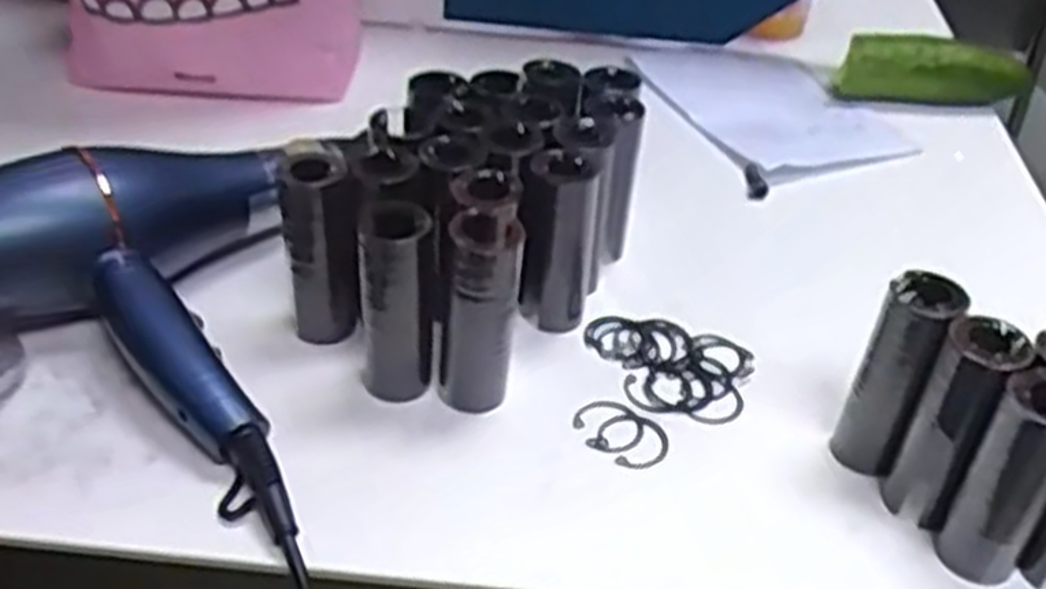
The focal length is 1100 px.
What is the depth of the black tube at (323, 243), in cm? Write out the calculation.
Edges: (312, 142), (332, 343)
True size ≈ 10.8 cm
Size in pixels = √((332 − 312)² + (343 − 142)²) = 202 px
Depth = focal length × true size / size in pixels = 1100 × 10.8 / 202 = 58.8 cm
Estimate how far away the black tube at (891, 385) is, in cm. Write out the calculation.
Edges: (940, 274), (847, 468)
True size ≈ 10.4 cm
Size in pixels = √((940 − 847)² + (468 − 274)²) = 215 px
Depth = focal length × true size / size in pixels = 1100 × 10.4 / 215 = 53.2 cm
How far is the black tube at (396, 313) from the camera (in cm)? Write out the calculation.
Edges: (396, 200), (396, 402)
True size ≈ 10.2 cm
Size in pixels = 402 − 200 = 202 px
Depth = focal length × true size / size in pixels = 1100 × 10.2 / 202 = 55.5 cm
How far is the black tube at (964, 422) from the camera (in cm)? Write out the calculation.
Edges: (1005, 320), (896, 514)
True size ≈ 10.3 cm
Size in pixels = √((1005 − 896)² + (514 − 320)²) = 223 px
Depth = focal length × true size / size in pixels = 1100 × 10.3 / 223 = 50.8 cm
